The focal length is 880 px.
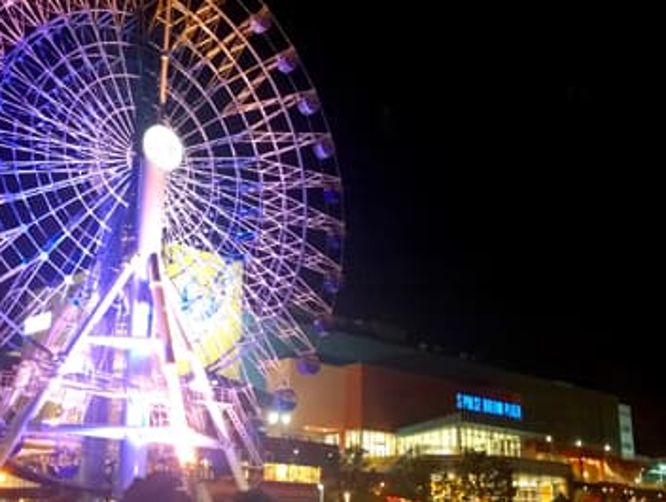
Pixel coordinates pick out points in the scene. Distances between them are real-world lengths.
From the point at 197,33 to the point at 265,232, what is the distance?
1035cm

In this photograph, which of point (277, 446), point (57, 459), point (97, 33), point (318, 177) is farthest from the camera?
point (277, 446)

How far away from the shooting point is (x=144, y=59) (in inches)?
1605

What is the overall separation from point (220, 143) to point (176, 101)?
9.92 feet

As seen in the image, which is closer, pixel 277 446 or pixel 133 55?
pixel 133 55

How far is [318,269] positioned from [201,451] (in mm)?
11992

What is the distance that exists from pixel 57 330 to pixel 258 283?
1019cm

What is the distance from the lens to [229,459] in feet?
143

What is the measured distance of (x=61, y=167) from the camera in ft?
123

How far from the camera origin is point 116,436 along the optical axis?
133 ft

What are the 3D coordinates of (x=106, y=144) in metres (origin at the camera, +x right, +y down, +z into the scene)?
(-10.39, -4.86, 40.22)

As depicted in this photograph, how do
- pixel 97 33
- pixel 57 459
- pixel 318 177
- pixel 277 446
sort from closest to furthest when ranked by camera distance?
pixel 97 33 → pixel 318 177 → pixel 57 459 → pixel 277 446

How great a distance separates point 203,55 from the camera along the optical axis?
42177mm

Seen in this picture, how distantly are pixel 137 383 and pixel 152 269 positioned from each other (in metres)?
5.54

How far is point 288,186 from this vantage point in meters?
43.7

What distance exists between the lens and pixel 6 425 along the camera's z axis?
142ft

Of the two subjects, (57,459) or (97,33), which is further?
(57,459)

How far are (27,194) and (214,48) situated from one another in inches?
485

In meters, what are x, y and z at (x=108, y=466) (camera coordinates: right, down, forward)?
(-11.28, 10.85, 43.71)

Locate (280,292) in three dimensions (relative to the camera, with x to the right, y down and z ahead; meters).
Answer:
(-2.70, 2.15, 45.54)

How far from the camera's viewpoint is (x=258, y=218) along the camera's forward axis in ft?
144

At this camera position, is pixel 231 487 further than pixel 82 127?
Yes

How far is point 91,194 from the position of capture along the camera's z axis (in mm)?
41363
